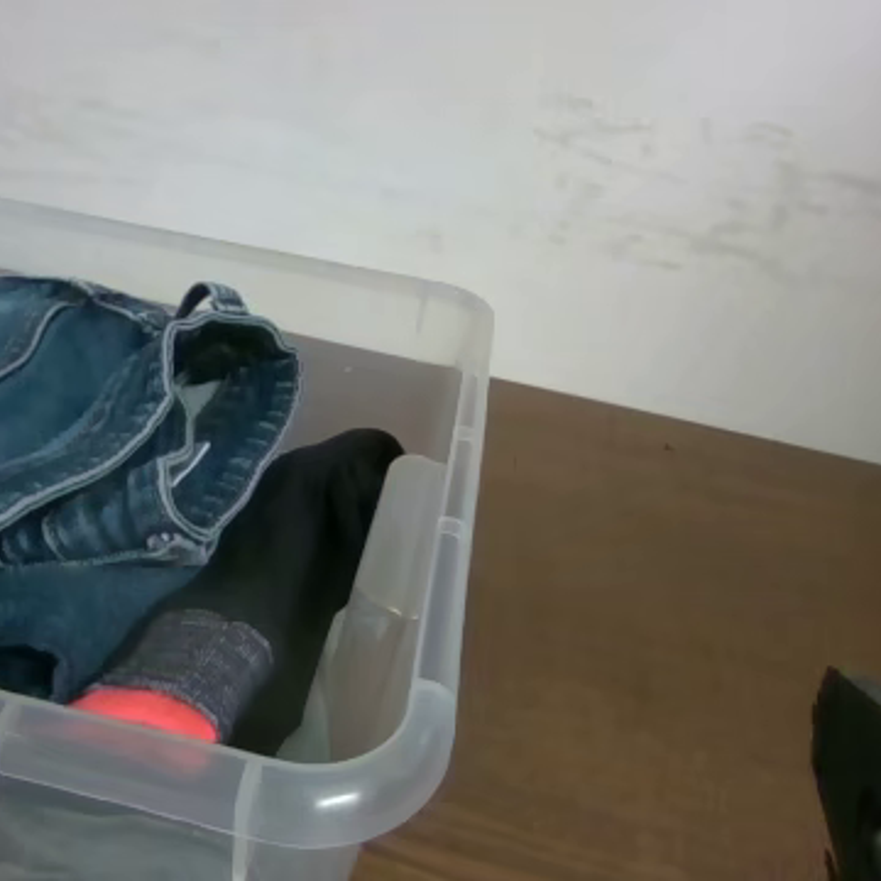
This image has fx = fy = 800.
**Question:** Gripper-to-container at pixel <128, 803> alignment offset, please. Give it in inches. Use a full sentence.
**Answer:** To center the container on the tool axis, the gripper moves 1.5 inches left and 1.5 inches down.

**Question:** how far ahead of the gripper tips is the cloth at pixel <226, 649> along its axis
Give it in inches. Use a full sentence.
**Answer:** The remaining forward travel before the fingers are even with the cloth at pixel <226, 649> is 3.9 inches.

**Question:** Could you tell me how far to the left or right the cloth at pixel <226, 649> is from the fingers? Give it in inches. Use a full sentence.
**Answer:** The sideways correction needed to align the end effector with the cloth at pixel <226, 649> is 1.5 inches left.

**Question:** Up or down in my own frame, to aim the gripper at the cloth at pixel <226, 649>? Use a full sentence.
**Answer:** In the gripper's frame, pointing straight at the cloth at pixel <226, 649> requires the gripper to move down.

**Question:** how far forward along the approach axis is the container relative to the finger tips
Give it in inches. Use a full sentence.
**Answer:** Moving straight along its axis, the tool tip reaches the level of the container after 0.8 inches.

